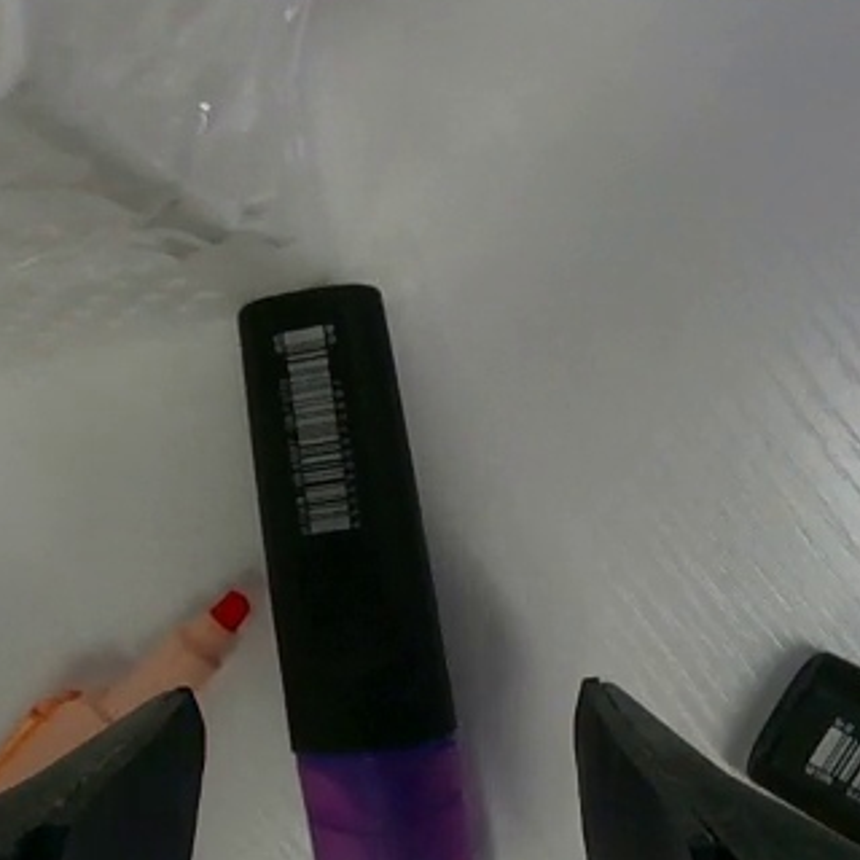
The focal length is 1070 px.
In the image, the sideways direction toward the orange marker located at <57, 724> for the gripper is left.
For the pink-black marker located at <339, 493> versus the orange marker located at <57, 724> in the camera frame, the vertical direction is up.
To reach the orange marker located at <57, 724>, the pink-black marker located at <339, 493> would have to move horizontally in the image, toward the left.
